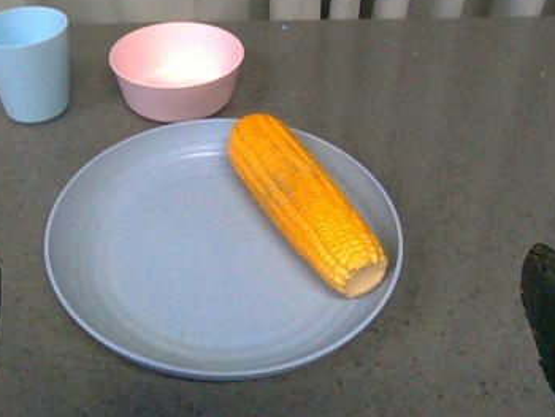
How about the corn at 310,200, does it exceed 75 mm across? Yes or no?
no

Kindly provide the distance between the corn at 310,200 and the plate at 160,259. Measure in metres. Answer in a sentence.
Taking depth into account, the corn at 310,200 and the plate at 160,259 are 0.104 m apart.

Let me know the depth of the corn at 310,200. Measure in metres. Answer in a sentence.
The range from the camera to the corn at 310,200 is 0.393 m.

